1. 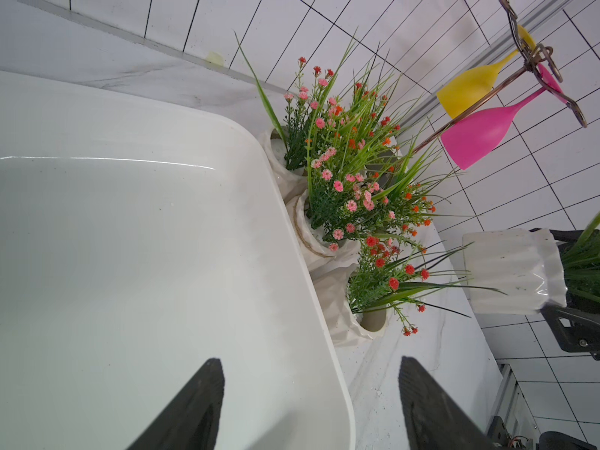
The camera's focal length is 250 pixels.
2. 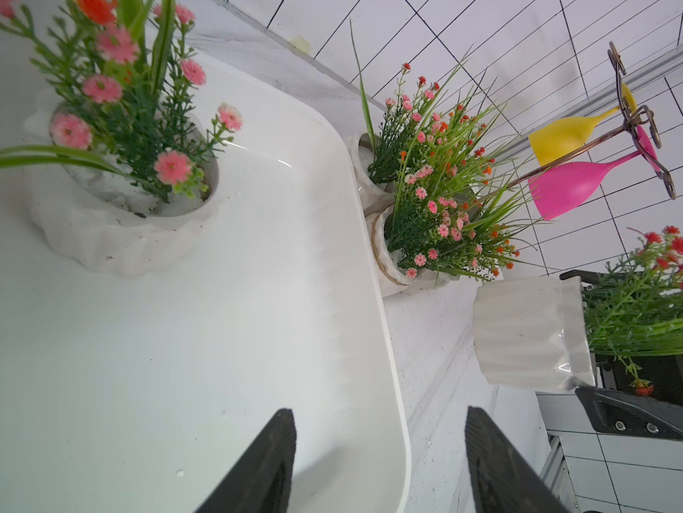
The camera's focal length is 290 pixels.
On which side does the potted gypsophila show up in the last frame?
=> Left.
